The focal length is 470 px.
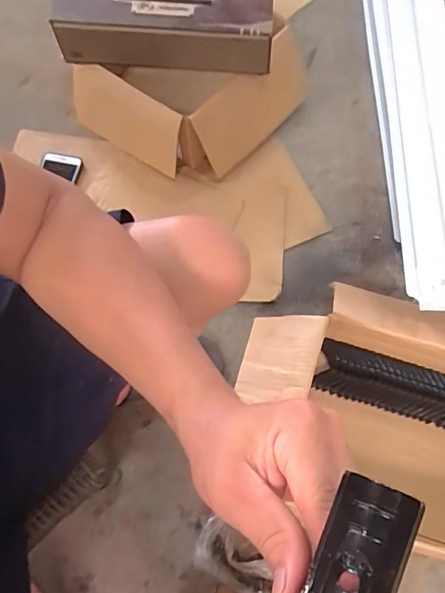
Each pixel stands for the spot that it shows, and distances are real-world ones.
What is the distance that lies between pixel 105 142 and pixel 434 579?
1.035 m

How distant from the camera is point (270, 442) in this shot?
0.773ft

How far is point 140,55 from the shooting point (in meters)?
0.963

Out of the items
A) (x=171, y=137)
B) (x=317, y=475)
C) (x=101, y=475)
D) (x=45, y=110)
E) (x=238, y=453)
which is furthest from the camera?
(x=45, y=110)

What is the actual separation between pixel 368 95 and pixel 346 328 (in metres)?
0.610

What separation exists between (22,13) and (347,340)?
1236 mm

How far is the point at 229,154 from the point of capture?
3.210 feet

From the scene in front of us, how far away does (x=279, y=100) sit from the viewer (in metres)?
0.975

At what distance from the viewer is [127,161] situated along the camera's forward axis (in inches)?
41.47

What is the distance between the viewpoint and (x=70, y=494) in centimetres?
57.7

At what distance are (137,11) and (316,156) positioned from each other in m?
0.430

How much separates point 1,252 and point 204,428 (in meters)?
0.227

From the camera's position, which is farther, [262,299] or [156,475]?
[262,299]

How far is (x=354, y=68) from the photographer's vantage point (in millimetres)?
1099

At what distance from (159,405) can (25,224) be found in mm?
180

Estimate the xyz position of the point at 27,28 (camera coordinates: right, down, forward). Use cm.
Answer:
(-50.2, -69.1, 134.1)

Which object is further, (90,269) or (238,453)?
(90,269)

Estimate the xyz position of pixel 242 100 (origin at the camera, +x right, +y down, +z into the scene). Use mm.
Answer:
(42, -380, 956)

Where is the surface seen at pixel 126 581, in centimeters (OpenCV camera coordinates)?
(-14.8, 44.2, 71.4)

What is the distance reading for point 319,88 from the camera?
3.275 feet

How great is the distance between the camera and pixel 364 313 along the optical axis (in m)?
0.743

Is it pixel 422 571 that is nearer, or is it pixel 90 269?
pixel 90 269

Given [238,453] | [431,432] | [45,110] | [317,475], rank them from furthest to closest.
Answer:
[45,110], [431,432], [238,453], [317,475]
